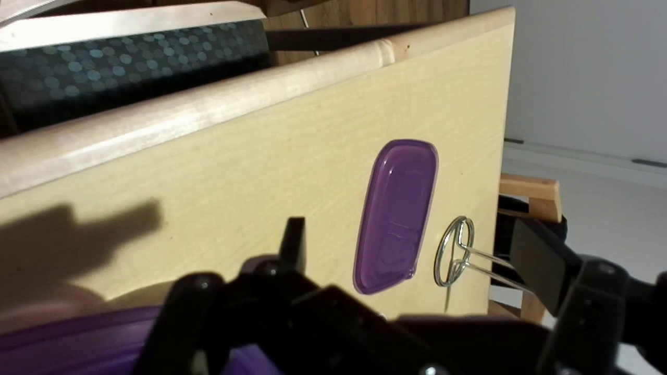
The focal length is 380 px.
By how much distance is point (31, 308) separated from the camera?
23.9 centimetres

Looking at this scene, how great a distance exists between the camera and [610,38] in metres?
1.74

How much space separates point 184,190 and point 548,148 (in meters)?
2.23

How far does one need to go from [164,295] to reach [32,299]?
85mm

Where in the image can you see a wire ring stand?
(453, 252)

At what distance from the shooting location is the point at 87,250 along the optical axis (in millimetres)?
255

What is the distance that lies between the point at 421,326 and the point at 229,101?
10.21 inches

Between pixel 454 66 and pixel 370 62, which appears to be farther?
pixel 454 66

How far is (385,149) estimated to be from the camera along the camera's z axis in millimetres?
471

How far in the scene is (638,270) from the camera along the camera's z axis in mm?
1425

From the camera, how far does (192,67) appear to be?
2.092ft

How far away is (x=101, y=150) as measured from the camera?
0.25 metres

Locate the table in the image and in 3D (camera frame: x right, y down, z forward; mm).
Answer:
(234, 182), at (-86, -5, 326)

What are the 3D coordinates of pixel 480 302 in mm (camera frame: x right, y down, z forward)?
(349, 277, 927)

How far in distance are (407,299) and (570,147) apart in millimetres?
1850

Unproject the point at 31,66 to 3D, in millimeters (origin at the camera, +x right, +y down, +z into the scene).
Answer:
(-378, -151, 476)

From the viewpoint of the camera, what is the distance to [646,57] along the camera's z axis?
170.8cm

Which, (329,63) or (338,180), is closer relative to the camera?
(329,63)

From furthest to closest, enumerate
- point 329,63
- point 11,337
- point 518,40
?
point 518,40, point 329,63, point 11,337
